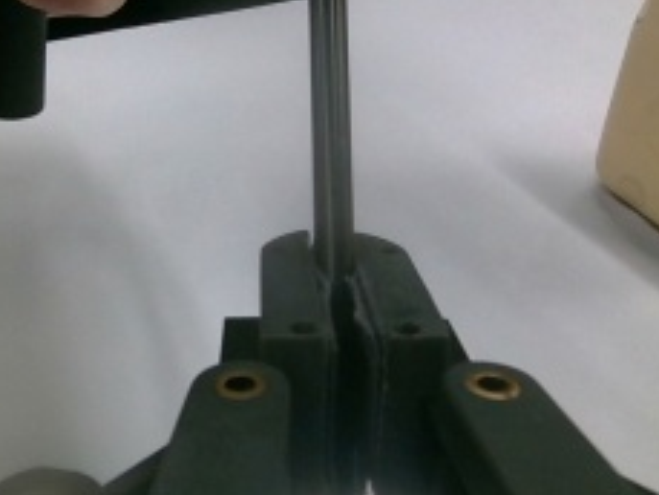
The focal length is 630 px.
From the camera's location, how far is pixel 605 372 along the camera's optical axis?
0.22 meters

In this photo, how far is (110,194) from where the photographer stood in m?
0.30

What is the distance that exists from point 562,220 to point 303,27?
10.64 inches

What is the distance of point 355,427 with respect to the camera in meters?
0.09

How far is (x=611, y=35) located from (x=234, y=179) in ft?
0.93

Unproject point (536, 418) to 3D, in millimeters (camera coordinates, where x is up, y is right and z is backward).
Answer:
(-18, 21, -67)

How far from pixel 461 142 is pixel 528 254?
91 millimetres

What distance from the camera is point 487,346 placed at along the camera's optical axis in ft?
0.74

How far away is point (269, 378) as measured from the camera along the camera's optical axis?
0.237 ft

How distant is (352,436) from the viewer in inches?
3.38

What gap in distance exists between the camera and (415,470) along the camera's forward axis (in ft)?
0.26

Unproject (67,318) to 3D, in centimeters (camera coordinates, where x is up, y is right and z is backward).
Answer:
(-2.8, -10.2, -23.6)

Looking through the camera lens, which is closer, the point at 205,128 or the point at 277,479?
the point at 277,479

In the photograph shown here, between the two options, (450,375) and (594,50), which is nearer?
(450,375)

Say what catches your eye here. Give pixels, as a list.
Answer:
- thin black brush handle (329, 90)

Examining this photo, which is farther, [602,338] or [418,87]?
[418,87]

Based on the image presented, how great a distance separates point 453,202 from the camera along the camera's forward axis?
290 millimetres

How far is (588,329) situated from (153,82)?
0.991 ft
